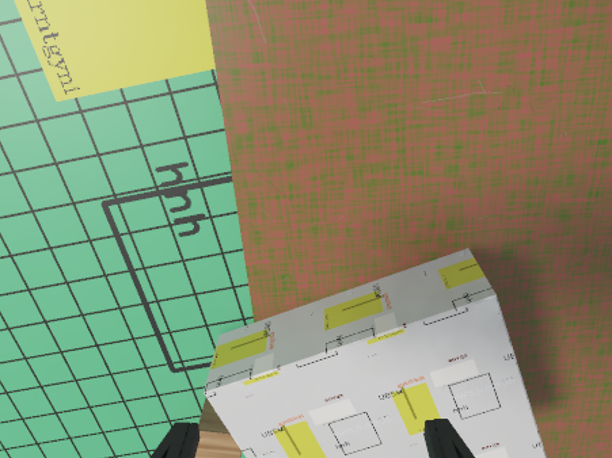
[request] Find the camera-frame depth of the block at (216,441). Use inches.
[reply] 10.5 inches.
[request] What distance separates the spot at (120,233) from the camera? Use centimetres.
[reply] 24.0 centimetres.
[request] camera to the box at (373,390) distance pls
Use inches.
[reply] 8.9 inches.
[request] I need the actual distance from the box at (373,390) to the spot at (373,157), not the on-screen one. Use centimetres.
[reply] 10.5 centimetres.
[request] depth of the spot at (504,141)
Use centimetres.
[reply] 21.5 centimetres.
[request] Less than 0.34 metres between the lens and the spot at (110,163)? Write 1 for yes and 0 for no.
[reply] 1
